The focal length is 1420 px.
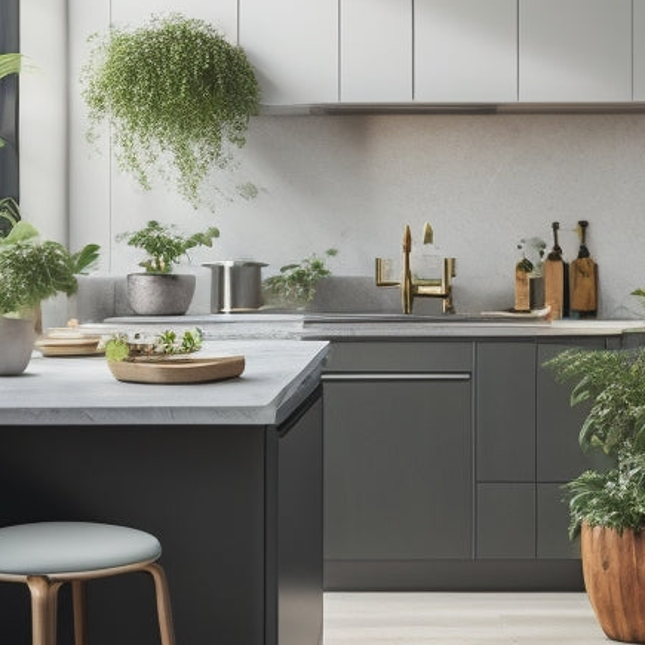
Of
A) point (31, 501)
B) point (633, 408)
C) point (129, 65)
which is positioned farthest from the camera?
point (129, 65)

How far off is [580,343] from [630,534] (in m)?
0.85

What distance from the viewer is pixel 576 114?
17.6 ft

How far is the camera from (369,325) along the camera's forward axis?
4.82 metres

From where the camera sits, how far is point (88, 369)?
11.5 ft

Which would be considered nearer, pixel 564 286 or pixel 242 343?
pixel 242 343

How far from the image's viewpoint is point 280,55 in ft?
16.7

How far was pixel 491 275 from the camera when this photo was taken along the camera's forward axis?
5428 millimetres

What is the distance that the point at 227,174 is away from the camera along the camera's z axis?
546 centimetres

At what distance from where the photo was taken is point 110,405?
2.80 metres

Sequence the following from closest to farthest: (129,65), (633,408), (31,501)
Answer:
(31,501) → (633,408) → (129,65)

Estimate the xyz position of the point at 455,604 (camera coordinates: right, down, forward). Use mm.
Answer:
(436, 921, 4640)

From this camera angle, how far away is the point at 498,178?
540 cm

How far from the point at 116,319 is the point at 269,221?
731mm

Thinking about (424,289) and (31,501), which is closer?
(31,501)

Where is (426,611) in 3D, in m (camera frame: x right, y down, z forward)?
(0.33, 0.92, 4.55)

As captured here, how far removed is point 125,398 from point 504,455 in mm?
2125

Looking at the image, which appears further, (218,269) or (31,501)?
(218,269)

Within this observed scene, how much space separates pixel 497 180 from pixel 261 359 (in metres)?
2.05

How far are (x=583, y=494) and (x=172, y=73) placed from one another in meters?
2.05

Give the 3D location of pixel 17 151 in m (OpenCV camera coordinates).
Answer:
(-1.02, -0.57, 4.82)

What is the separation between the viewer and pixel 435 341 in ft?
15.6

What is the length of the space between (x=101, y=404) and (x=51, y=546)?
0.30 meters
